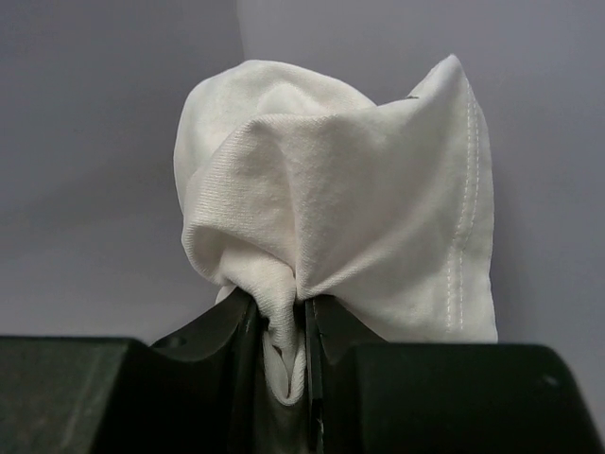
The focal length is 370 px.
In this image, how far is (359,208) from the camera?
0.12 meters

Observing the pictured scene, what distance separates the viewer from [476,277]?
169mm

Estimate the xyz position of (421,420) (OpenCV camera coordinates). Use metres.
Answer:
(0.010, 0.015, 0.030)

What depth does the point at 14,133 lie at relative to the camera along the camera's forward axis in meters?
0.35

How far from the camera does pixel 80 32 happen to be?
1.065ft

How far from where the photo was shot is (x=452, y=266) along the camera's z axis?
0.16 meters

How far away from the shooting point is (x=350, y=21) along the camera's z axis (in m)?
0.28

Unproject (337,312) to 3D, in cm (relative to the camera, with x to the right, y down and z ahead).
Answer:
(0.9, 2.1, 9.6)

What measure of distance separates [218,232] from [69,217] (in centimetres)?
40.6

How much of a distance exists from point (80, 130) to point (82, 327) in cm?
31.8

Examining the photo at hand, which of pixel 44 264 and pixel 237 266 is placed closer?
pixel 237 266

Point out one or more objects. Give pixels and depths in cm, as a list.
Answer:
- white t-shirt (359, 209): 11.5 cm

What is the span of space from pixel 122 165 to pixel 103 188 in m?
0.04

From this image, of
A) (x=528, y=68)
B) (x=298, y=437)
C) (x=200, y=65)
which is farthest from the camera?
(x=200, y=65)

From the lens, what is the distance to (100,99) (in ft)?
1.21

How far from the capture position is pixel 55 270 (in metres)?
0.47

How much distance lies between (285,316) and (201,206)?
3.9 cm

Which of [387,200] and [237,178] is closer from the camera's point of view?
[237,178]
